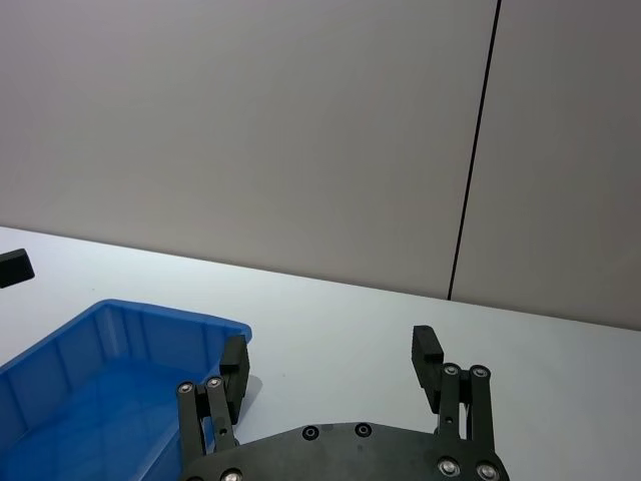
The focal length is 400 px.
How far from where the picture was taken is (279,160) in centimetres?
57.5

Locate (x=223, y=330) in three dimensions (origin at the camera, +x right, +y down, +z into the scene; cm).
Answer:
(-9.3, 8.8, 39.0)

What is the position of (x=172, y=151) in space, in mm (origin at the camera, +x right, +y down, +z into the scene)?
(-229, -141, 620)

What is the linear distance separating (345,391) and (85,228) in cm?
59.3

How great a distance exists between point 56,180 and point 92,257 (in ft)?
0.543

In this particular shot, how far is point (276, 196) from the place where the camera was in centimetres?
59.9

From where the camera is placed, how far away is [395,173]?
1.752 feet

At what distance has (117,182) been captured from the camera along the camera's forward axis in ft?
2.204

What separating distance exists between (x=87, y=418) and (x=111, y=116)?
0.464 metres

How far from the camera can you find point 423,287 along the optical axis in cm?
58.6

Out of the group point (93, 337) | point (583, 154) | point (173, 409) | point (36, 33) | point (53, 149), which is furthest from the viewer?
point (53, 149)

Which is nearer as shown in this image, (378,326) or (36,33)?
(378,326)

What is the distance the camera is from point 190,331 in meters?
0.402

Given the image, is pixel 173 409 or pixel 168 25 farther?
pixel 168 25

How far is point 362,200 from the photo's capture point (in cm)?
56.2

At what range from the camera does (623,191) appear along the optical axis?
46.3 centimetres

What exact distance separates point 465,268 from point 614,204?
191 millimetres

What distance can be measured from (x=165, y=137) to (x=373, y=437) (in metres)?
0.609

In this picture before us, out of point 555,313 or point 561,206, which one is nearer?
point 561,206

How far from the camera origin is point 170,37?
550 mm

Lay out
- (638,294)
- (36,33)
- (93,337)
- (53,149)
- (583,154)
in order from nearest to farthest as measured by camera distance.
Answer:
(93,337) < (583,154) < (638,294) < (36,33) < (53,149)

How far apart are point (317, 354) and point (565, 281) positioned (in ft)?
1.134

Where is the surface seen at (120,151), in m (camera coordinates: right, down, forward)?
(-0.326, -0.147, 0.646)
